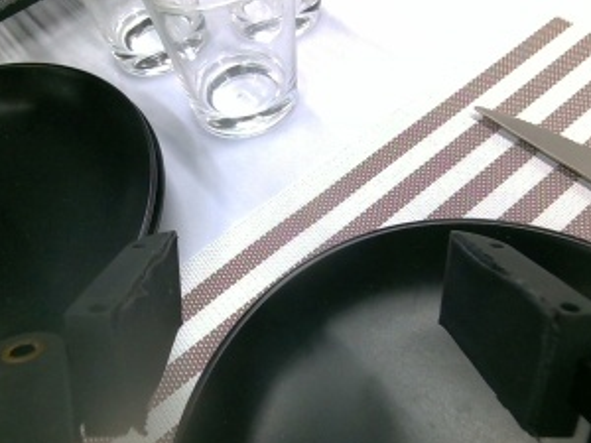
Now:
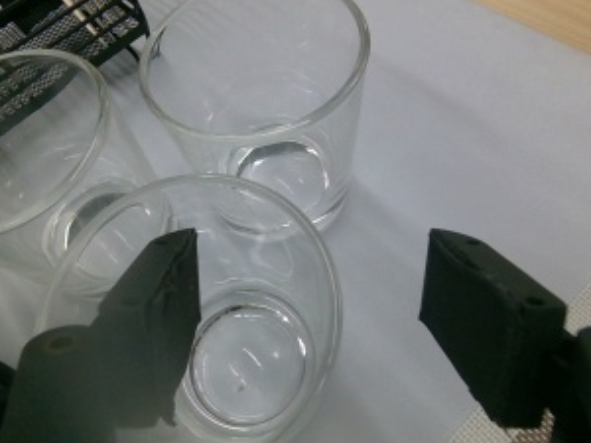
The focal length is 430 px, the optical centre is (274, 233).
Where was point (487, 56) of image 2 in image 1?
out of view
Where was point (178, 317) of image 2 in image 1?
on the gripper
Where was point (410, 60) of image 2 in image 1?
out of view
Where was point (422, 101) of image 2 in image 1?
out of view
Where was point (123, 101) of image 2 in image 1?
out of view
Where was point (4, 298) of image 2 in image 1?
hidden
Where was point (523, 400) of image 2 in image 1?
on the gripper
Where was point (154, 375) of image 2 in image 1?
on the gripper
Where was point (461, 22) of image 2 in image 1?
out of view
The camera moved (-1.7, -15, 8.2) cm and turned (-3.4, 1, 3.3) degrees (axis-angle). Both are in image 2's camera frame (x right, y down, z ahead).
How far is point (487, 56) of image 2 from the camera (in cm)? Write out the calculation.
Same point in image 1: out of view, so can't triangulate
Depth ≈ 22.8 cm
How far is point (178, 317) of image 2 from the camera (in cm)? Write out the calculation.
Same point in image 1: it moves with the camera, so can't triangulate
Depth ≈ 8.5 cm
